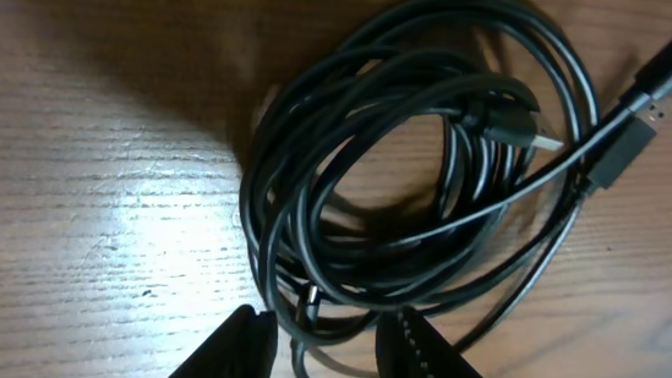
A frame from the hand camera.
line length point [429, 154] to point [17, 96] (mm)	127
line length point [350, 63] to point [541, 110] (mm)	89
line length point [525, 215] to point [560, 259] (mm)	43
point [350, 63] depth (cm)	11.0
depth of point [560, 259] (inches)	7.9
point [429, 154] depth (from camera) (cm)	14.8
